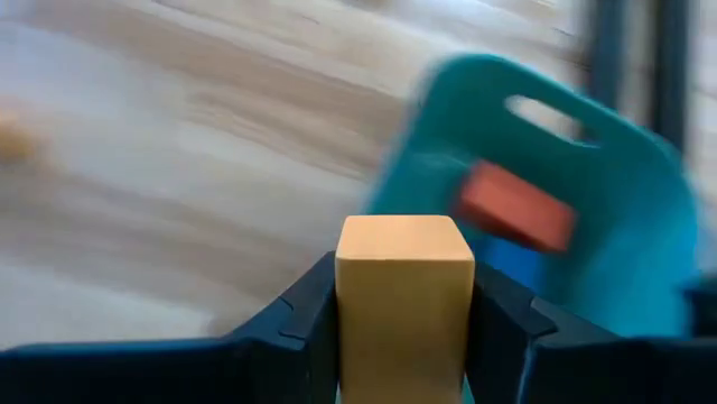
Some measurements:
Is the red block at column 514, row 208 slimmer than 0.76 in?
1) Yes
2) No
2
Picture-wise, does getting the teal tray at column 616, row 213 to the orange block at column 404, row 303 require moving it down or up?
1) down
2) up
1
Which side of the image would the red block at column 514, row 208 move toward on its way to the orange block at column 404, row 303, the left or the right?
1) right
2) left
2
